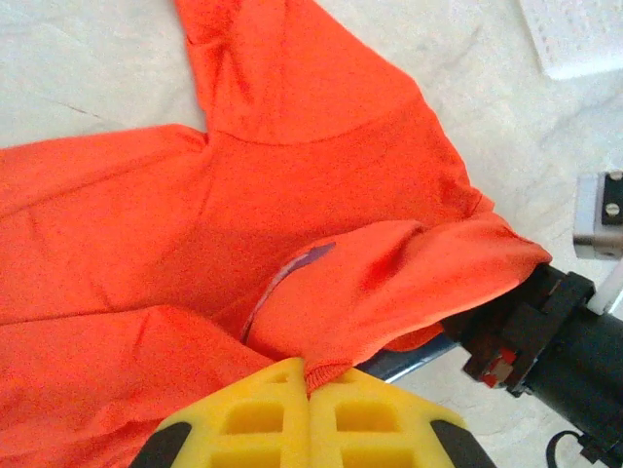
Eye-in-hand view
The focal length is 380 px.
Prompt: How far back from the lens is the spot at column 84, row 288? [metres] Round it. Leave out the unit.
Response: 0.22

Prompt: Any idea how far the spot at column 102, row 401 is from the t-shirt seen at column 292, row 185? [metres] Round it. Leave out the unit.
Response: 0.18

Prompt: Can you tell me which is farther away, the t-shirt seen at column 292, row 185 or the spot at column 102, row 401?
Response: t-shirt seen at column 292, row 185

Prompt: For this image, determine the depth of the spot at column 508, row 19. [metres] Round it. Leave out the unit.
Response: 0.37

